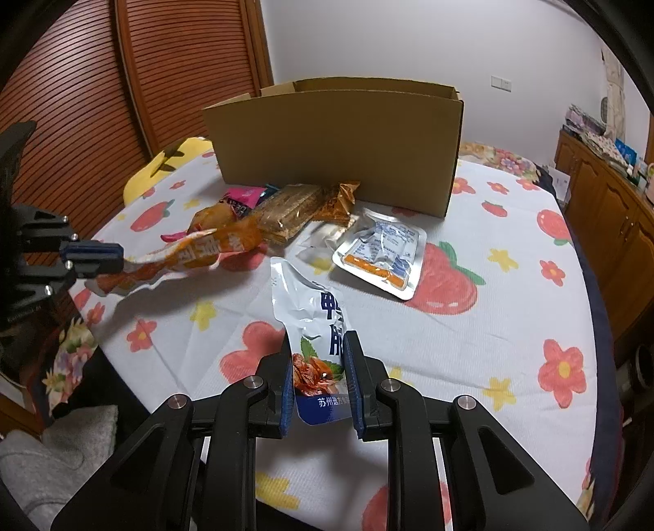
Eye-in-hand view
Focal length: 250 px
Moving at the same steady speed straight from the camera, which could the gripper reach last, the silver tray pack or the white-and-blue pouch?
the silver tray pack
Which statement about distance from the camera is true: the silver tray pack is nearer or the white-and-blue pouch is nearer?
the white-and-blue pouch is nearer
